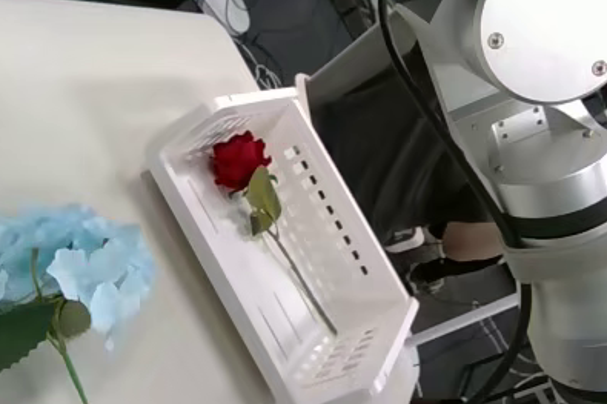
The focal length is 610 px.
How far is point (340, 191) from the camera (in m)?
0.88
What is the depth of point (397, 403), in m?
0.92
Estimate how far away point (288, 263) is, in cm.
84.6
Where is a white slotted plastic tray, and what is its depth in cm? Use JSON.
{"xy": [364, 297], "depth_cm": 88.4}
